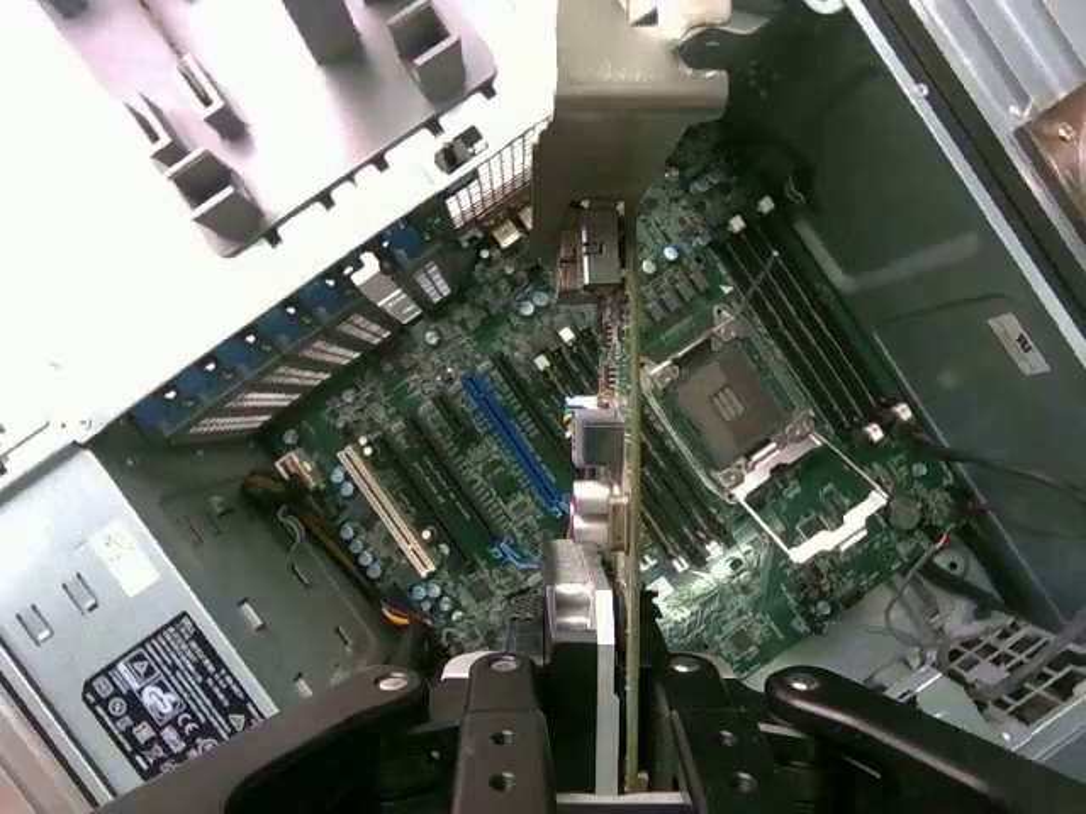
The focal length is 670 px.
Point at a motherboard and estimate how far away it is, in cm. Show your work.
Location: (786, 501)
Endpoints: (477, 257), (772, 659)
Size in pixels = √((772 - 477)² + (659 - 257)²) = 499 px
Real size ≈ 29.6 cm
Depth = focal length · real size / size in pixels = 670 · 29.6 / 499 = 39.7 cm
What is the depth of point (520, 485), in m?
0.391
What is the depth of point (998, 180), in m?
0.247
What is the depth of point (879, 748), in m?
0.087
